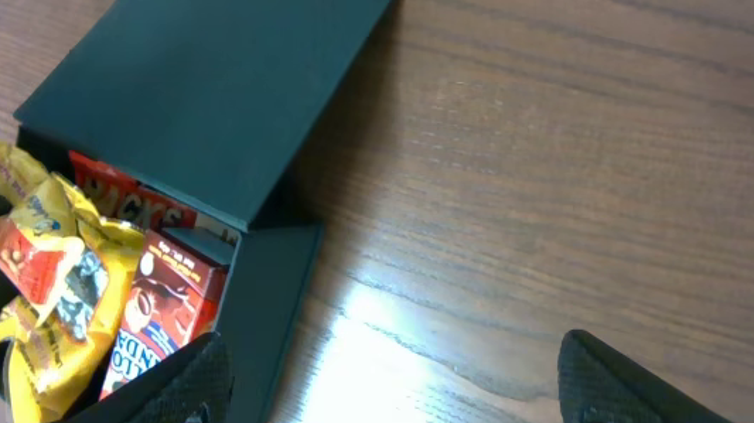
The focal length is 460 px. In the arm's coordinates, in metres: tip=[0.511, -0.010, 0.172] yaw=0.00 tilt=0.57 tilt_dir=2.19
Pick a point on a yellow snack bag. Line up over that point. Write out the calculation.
Yellow snack bag: at (3, 171)
Going straight down, the gripper lands at: (498, 267)
Gap right in the image ≈ -0.267 m
Gap up in the image ≈ 0.053 m
Image right, in the arm's axes = (cos(yaw), sin(yaw)) = (cos(0.00), sin(0.00)) = (1.000, 0.000)
Image up, in the arm's axes = (-sin(yaw), cos(yaw)) = (0.000, 1.000)
Move = gap right * image right + gap up * image up = -0.267 * (1.000, 0.000) + 0.053 * (0.000, 1.000) = (-0.267, 0.053) m
Target = tip + move = (0.511, -0.010) + (-0.267, 0.053) = (0.244, 0.043) m
Length of the move = sqrt((-0.267)^2 + 0.053^2) = 0.272 m
Lined up before the move (within 0.02 m)? 0.272 >= 0.02, so no
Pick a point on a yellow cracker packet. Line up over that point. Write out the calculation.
Yellow cracker packet: at (60, 343)
Going straight down, the gripper lands at: (498, 267)
Gap right in the image ≈ -0.281 m
Gap up in the image ≈ -0.059 m
Image right, in the arm's axes = (cos(yaw), sin(yaw)) = (cos(0.00), sin(0.00)) = (1.000, 0.000)
Image up, in the arm's axes = (-sin(yaw), cos(yaw)) = (0.000, 1.000)
Move = gap right * image right + gap up * image up = -0.281 * (1.000, 0.000) + (-0.059) * (0.000, 1.000) = (-0.281, -0.059) m
Target = tip + move = (0.511, -0.010) + (-0.281, -0.059) = (0.230, -0.069) m
Length of the move = sqrt((-0.281)^2 + (-0.059)^2) = 0.287 m
Lined up before the move (within 0.02 m)? 0.287 >= 0.02, so no
